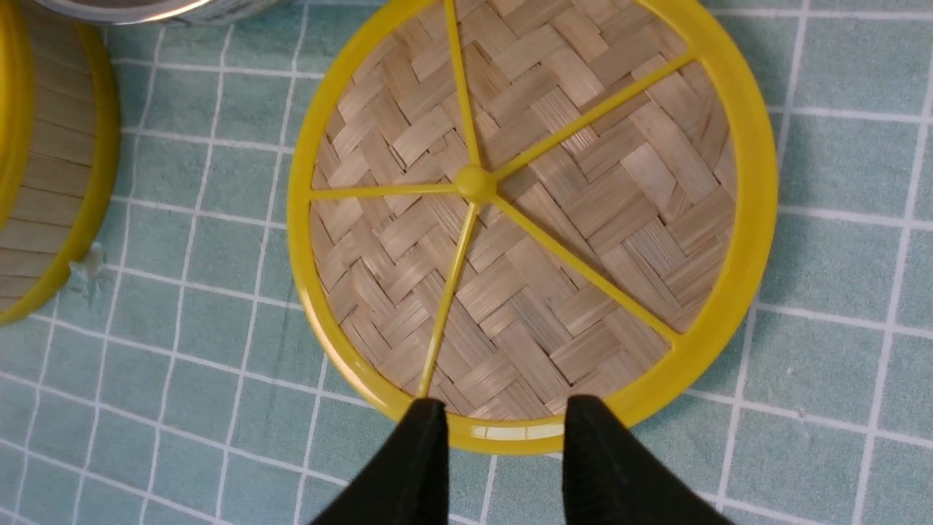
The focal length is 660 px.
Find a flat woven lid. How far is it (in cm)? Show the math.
Location: (506, 223)
Endpoints: (289, 227), (775, 227)
Apparent size = 775 - 289 = 486 px
Actual size ≈ 22.1 cm
Distance from the camera = focal length × actual size / apparent size = 660 × 22.1 / 486 = 30.0 cm
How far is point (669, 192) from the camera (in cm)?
26.0
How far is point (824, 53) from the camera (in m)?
0.268
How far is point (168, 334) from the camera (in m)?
0.373
